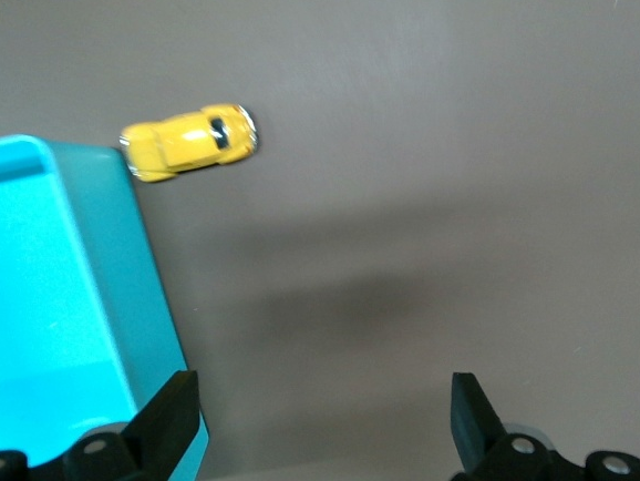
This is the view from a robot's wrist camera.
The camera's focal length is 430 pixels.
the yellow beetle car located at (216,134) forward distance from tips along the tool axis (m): 0.19
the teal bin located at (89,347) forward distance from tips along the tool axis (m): 0.24
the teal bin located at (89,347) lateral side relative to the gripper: left
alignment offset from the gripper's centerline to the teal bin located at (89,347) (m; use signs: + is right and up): [-0.25, -0.08]
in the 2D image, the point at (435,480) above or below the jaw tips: below
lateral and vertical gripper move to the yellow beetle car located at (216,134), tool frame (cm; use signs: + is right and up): [-10, 11]
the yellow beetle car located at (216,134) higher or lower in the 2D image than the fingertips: higher
